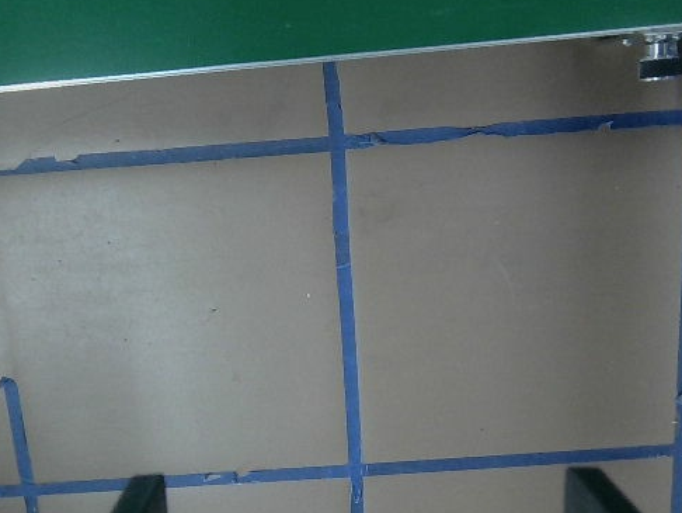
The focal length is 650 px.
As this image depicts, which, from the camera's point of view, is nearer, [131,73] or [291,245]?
[131,73]

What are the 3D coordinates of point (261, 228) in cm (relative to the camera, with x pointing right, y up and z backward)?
(-5.5, 1.9, -44.6)

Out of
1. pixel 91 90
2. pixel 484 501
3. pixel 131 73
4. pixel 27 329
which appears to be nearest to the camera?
pixel 131 73

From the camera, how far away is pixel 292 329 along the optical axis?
46.2cm

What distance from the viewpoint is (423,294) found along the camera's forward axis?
460mm

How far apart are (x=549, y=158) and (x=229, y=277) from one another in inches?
9.13

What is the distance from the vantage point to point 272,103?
429 mm

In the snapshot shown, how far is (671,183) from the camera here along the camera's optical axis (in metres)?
0.449

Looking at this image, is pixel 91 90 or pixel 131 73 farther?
pixel 91 90

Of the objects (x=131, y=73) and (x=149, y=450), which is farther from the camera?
(x=149, y=450)

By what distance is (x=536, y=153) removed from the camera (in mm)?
442

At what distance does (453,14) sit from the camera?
13.90 inches

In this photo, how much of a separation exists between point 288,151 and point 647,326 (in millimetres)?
280

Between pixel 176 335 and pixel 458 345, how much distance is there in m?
0.200

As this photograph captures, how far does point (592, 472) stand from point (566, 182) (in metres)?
0.334

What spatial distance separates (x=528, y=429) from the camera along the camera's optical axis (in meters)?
0.483

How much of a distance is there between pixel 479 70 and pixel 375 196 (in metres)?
0.105

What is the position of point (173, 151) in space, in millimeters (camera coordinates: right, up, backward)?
(-113, 71, -433)

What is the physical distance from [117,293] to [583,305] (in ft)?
1.071

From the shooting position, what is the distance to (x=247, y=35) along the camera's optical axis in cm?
35.2

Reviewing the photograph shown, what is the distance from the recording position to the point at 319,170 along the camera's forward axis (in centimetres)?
44.0

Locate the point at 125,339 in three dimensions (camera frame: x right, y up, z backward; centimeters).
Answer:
(-15.3, -5.9, -45.9)

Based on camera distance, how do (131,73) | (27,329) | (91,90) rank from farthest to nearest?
(27,329) → (91,90) → (131,73)
